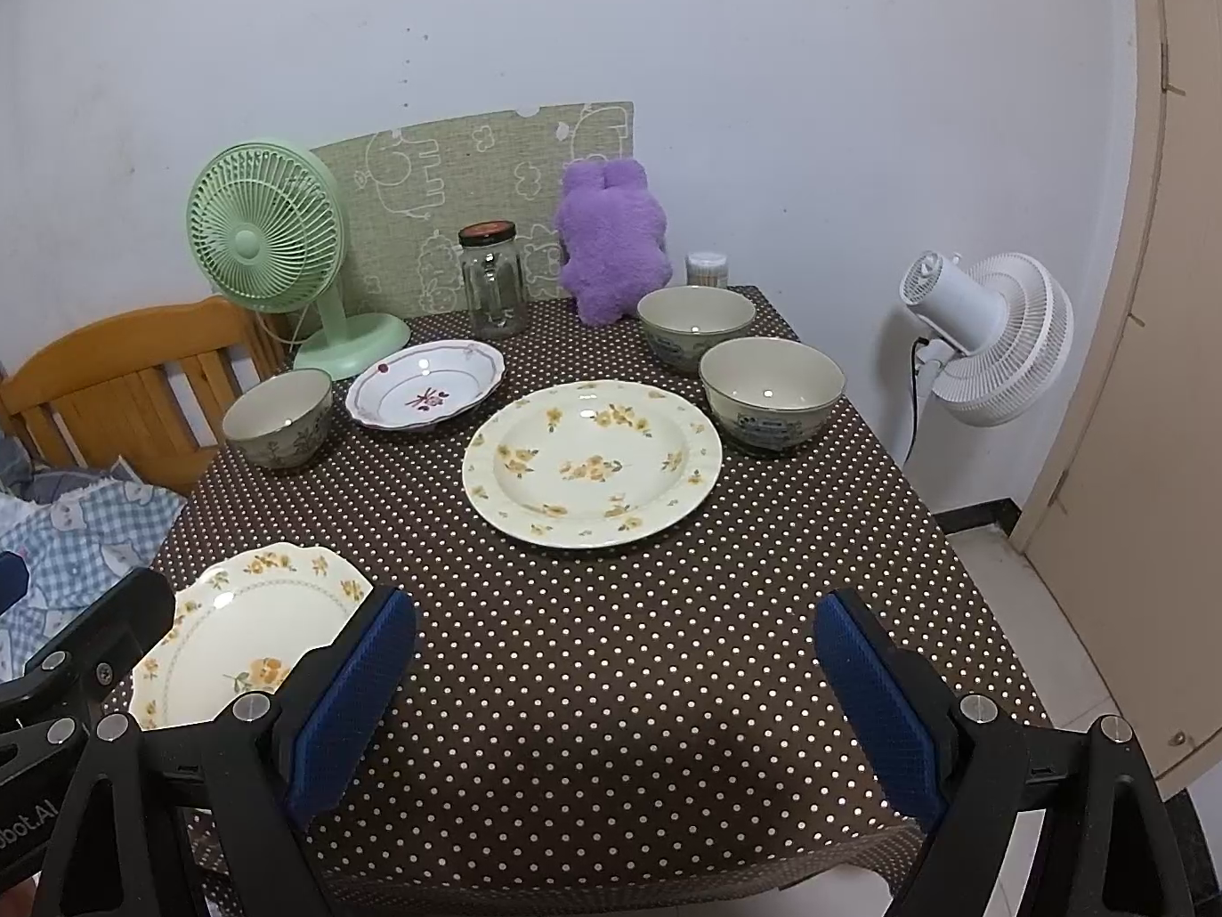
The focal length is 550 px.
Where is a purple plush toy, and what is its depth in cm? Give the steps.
Location: (609, 224)
Edges: (565, 246), (664, 234)
Apparent span = sqrt((664 - 565)^2 + (246 - 234)^2) = 100 px
True span ≈ 12.7 cm
Depth = focal length * true span / apparent span = 550 * 12.7 / 100 = 69.8 cm
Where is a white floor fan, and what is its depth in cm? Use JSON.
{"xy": [999, 316], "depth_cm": 63.9}
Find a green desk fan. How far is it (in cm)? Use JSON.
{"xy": [263, 208], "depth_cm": 45.4}
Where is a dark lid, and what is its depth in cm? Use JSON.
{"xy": [485, 232], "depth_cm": 60.5}
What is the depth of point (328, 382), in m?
0.487
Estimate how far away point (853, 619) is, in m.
0.097
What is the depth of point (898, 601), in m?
0.333
